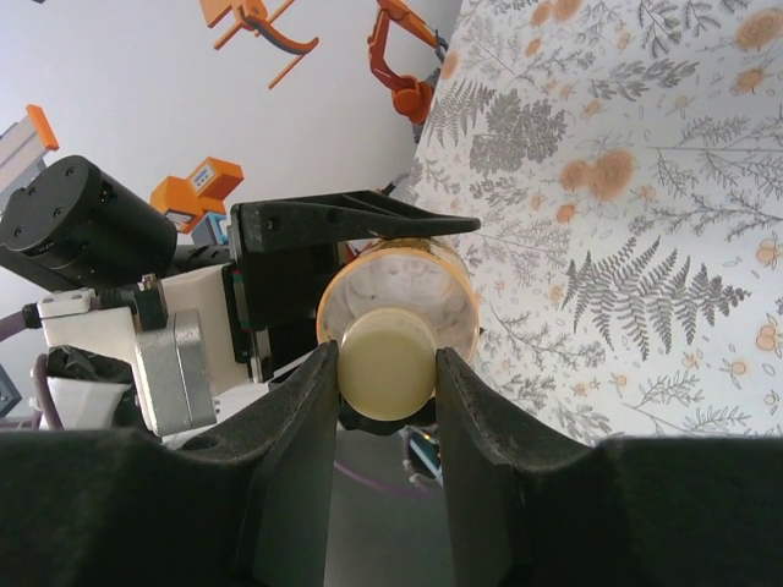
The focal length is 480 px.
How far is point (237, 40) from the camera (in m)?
0.650
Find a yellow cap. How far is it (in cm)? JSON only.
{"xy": [385, 367], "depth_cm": 14.0}
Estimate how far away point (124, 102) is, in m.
0.615
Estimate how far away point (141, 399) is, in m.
0.183
